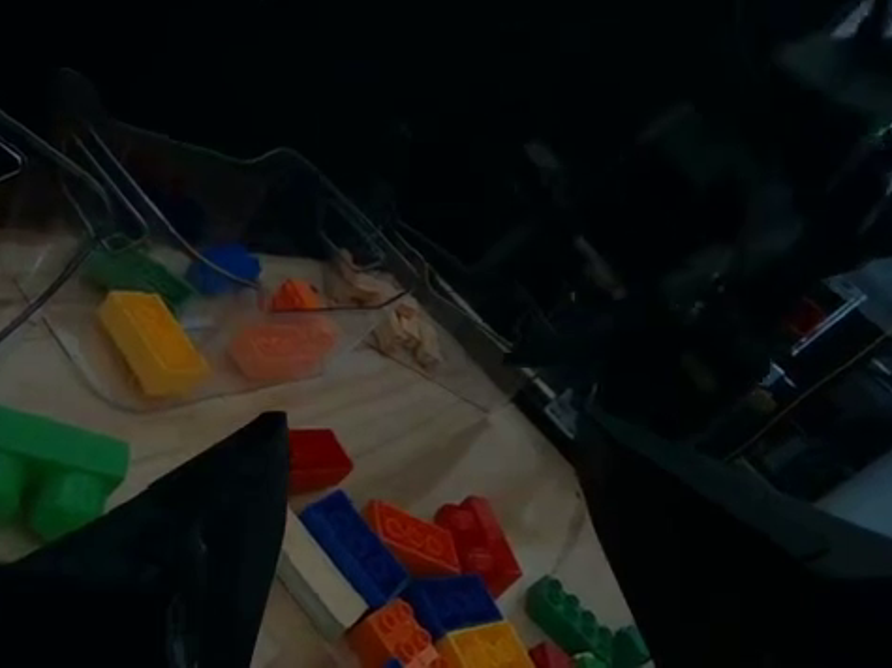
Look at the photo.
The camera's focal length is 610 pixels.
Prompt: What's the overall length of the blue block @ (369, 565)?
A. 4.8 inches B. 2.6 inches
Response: B

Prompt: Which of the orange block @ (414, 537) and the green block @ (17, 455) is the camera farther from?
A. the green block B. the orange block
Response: B

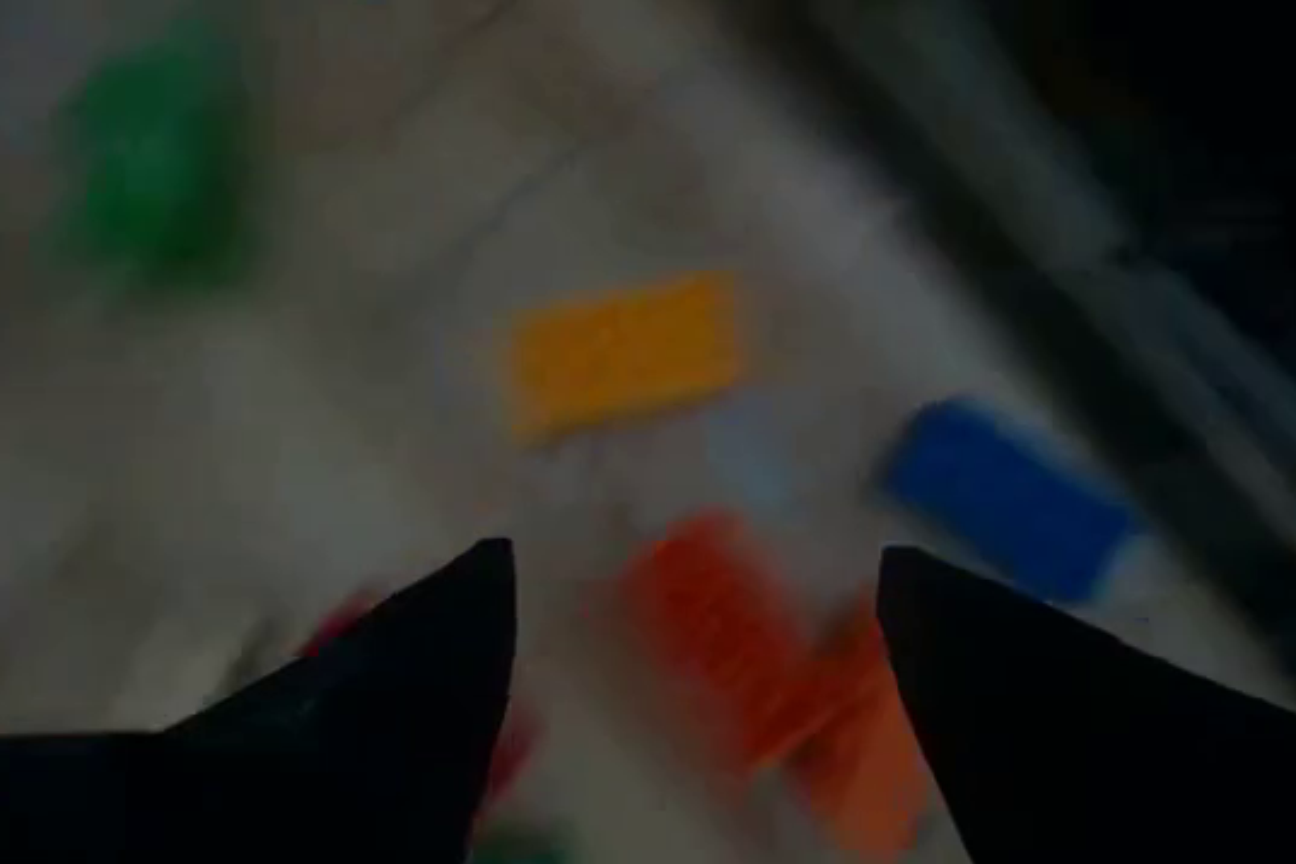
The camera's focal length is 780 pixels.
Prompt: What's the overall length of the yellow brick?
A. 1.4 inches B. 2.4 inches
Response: B

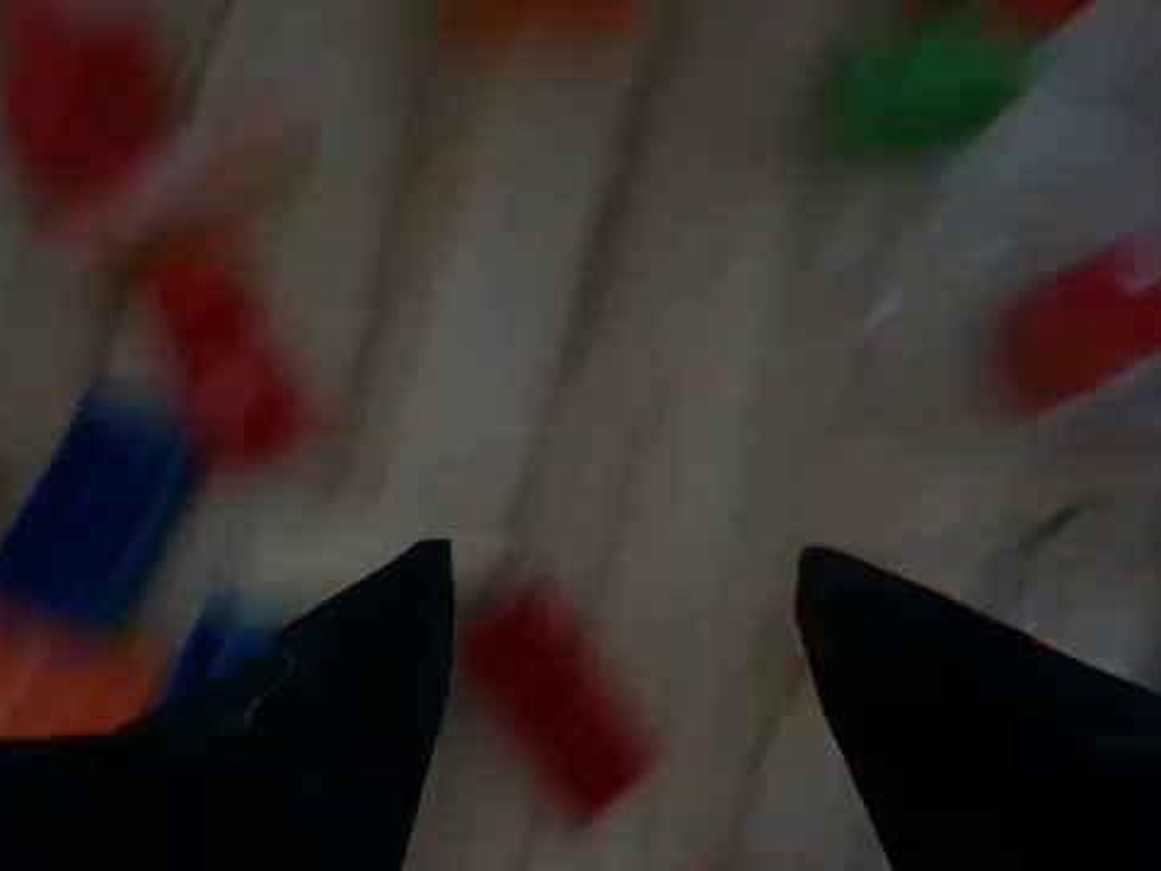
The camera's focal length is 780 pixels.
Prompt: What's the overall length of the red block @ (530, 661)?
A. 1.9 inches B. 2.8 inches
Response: B

